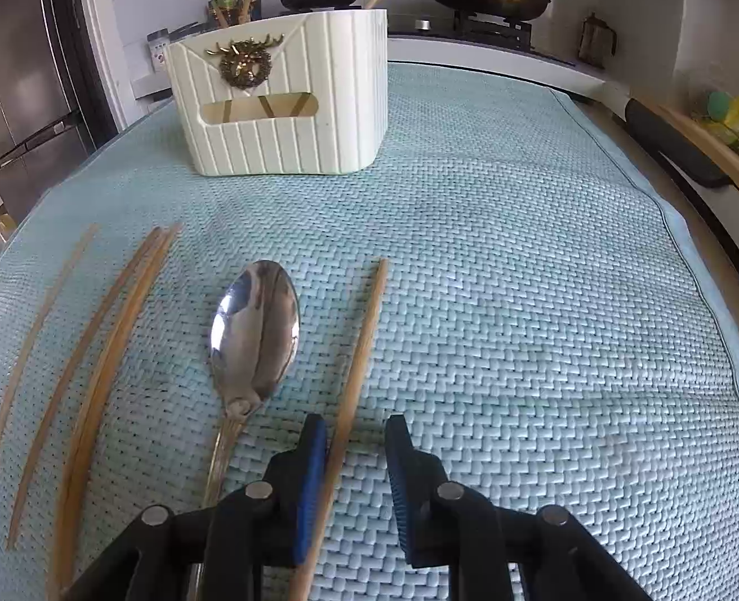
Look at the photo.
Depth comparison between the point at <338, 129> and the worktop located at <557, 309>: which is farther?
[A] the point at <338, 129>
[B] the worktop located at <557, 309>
A
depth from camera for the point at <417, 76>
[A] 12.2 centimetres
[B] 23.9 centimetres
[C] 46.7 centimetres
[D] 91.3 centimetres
C
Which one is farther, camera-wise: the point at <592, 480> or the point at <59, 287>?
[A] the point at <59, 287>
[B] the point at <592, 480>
A
